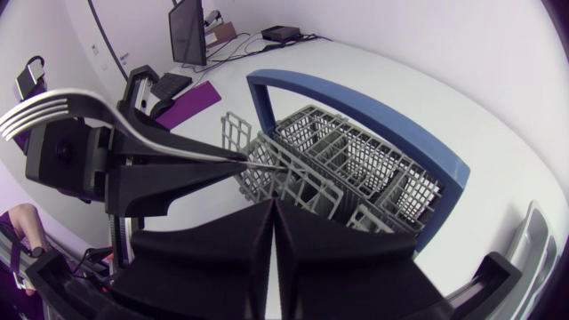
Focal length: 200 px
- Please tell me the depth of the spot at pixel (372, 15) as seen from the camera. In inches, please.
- 21.1 inches
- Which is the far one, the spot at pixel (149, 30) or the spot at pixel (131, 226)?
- The spot at pixel (149, 30)
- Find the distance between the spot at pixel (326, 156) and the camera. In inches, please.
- 8.3 inches
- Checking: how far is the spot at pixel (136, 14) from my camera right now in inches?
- 62.2 inches
